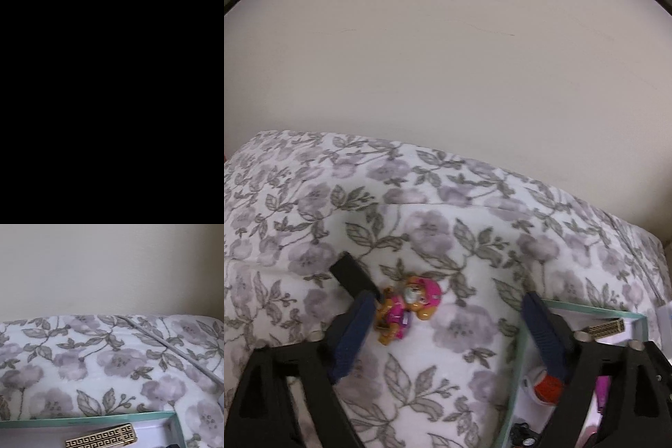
(1) Tell me the distance from the viewpoint to point <110, 299>. Say it as you would aloud.
Solution: sixteen inches
(2) Camera-to-gold patterned case near <101, 440> range? Say it as you would aloud.
Solution: eight inches
(3) Could you estimate how far the teal-rimmed white tray near <76, 419> is from the camera? Say it as you would aloud.
Solution: eight inches
